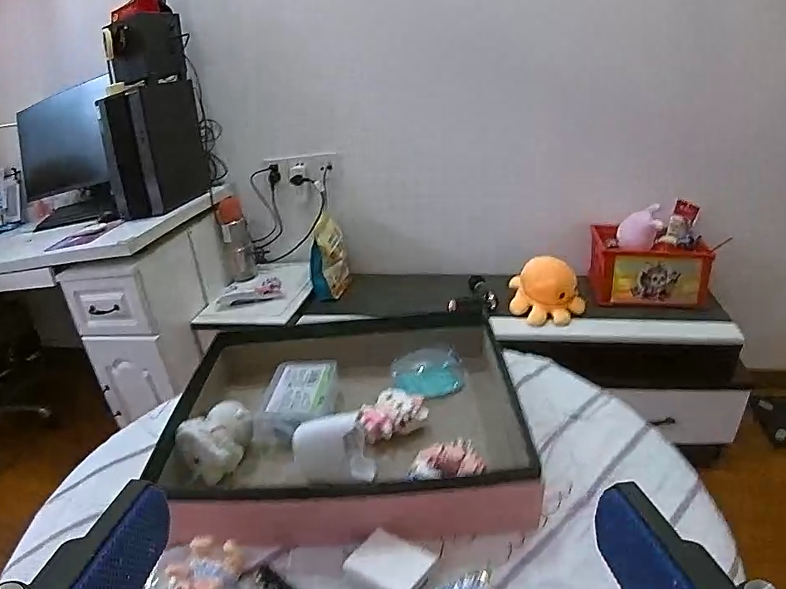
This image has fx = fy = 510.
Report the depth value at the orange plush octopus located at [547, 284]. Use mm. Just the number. 1196
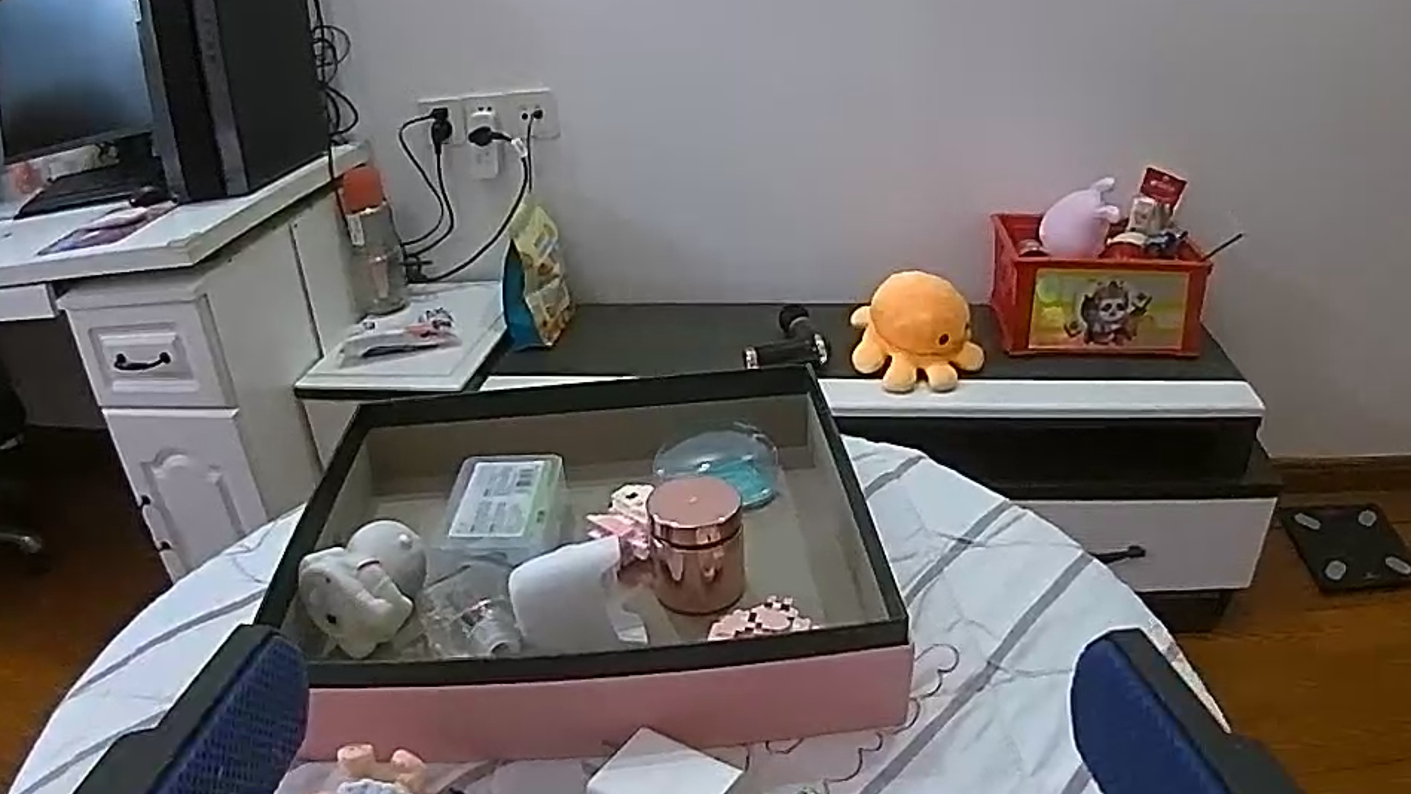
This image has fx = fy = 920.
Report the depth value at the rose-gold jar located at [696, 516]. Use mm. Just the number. 420
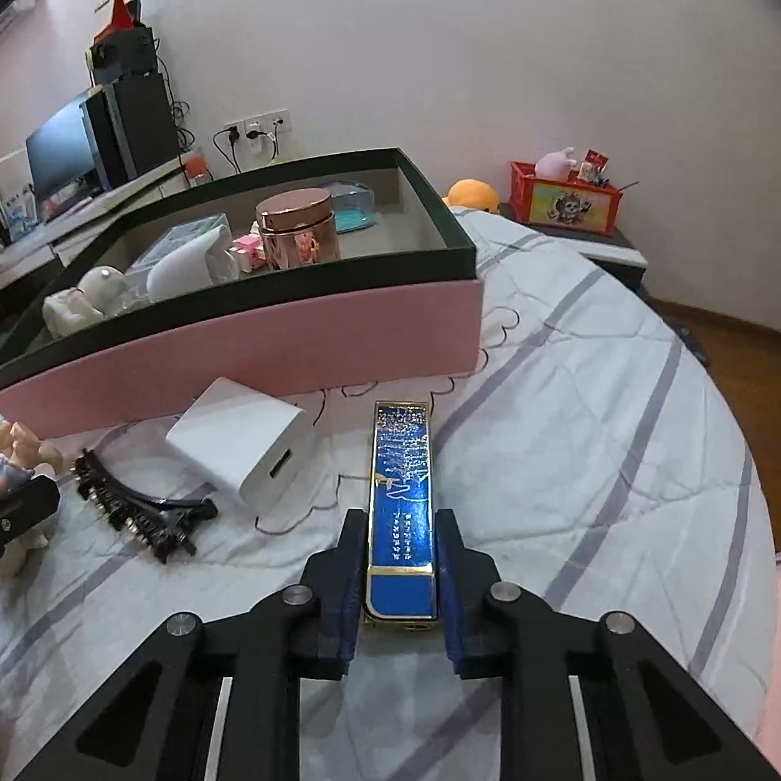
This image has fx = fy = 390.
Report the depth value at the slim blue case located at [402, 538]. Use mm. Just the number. 107
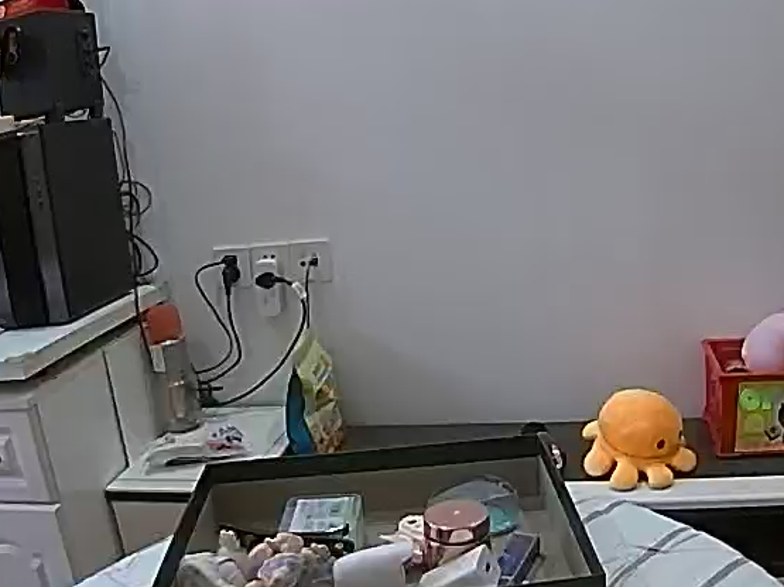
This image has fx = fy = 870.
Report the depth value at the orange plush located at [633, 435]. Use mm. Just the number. 1425
